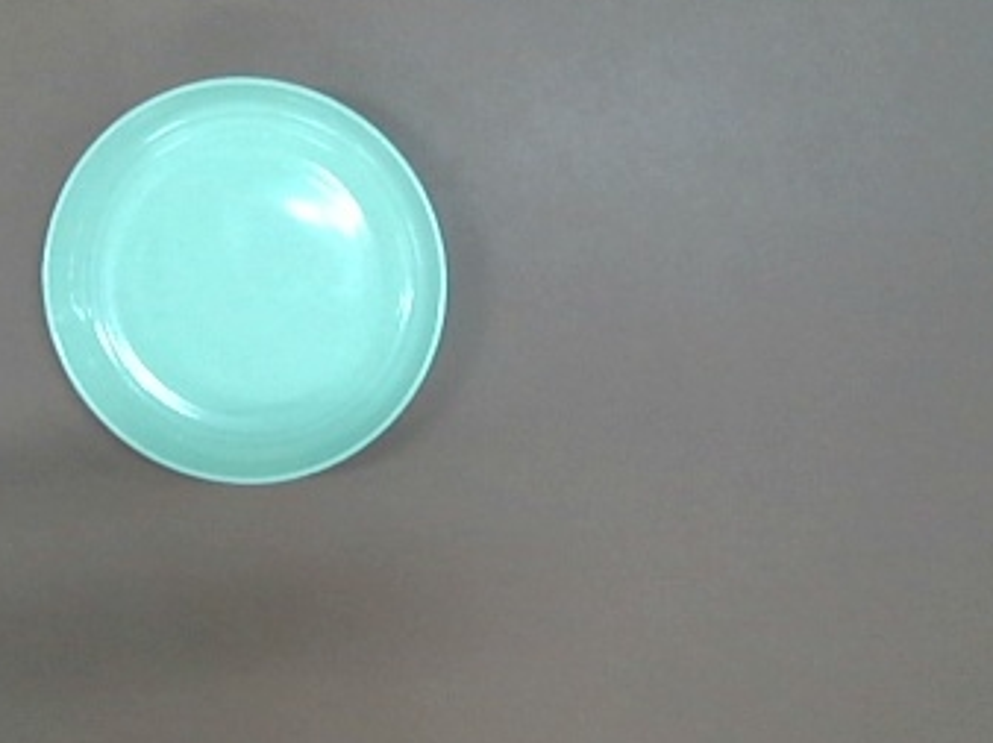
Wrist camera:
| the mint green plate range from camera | 58 cm |
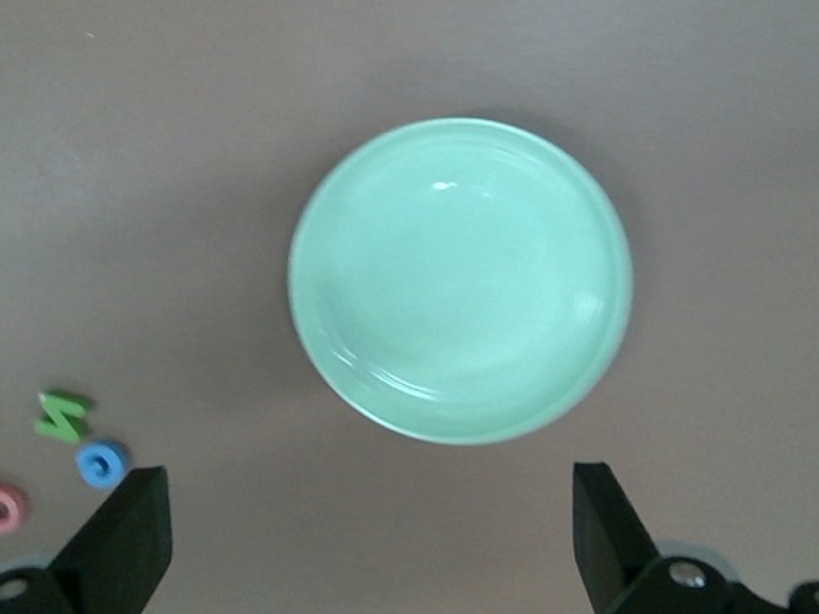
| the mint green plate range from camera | 42 cm |
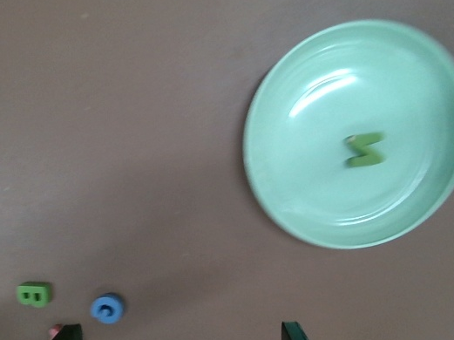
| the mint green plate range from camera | 30 cm |
